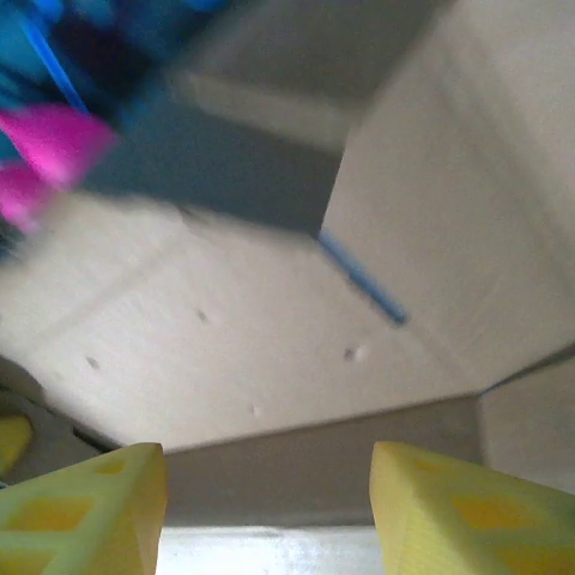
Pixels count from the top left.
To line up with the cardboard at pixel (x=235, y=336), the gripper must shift left.
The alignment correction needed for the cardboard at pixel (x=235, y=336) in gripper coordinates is 0.01 m to the left and 0.03 m down.
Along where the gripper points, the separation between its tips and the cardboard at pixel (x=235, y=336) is 0.10 m.
